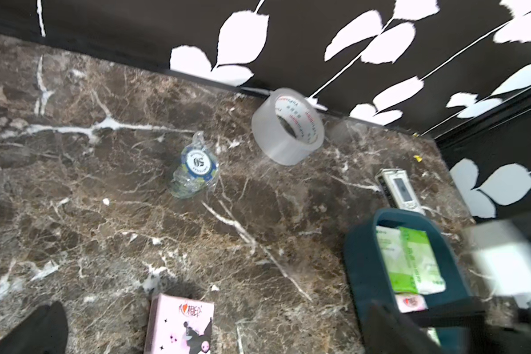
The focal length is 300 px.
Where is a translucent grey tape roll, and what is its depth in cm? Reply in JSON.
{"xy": [286, 106], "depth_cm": 46.6}
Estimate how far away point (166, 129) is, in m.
0.365
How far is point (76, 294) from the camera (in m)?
0.246
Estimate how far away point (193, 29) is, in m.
0.397
